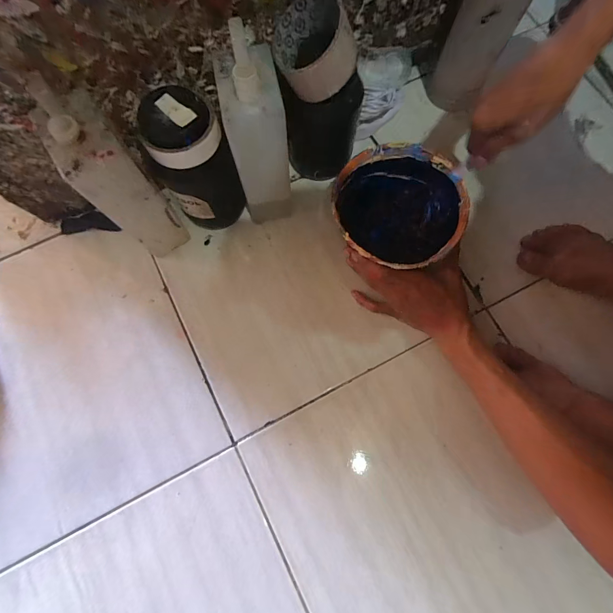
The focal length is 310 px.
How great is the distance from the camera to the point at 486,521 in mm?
394

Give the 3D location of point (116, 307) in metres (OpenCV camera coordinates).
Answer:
(-0.275, 0.002, 0.451)

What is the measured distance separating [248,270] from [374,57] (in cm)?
36.2

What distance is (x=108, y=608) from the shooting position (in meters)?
0.366

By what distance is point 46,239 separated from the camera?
478 millimetres

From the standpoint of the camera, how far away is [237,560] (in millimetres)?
382

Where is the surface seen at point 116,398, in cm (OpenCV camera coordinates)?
(-25.8, 12.6, 42.3)

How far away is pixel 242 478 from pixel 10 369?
0.360 m

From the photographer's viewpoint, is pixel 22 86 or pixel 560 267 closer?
pixel 22 86

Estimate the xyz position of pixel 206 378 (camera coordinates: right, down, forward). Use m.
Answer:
(-0.138, 0.100, 0.430)

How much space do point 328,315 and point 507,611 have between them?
42.3cm

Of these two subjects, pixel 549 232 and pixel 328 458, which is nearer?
pixel 328 458

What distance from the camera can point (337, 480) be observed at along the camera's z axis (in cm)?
40.4

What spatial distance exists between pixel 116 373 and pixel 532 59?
587 mm

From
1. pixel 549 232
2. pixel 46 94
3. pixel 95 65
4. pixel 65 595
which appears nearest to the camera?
pixel 46 94

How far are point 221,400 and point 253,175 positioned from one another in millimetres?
299

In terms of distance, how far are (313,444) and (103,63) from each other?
48.1 cm

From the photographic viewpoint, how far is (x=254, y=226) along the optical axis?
480 millimetres

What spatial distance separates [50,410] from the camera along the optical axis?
422 mm

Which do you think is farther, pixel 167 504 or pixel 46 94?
pixel 167 504

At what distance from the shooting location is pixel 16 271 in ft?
1.507

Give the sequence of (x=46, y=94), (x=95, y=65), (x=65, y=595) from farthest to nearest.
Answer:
(x=65, y=595), (x=95, y=65), (x=46, y=94)

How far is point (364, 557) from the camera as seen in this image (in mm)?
389
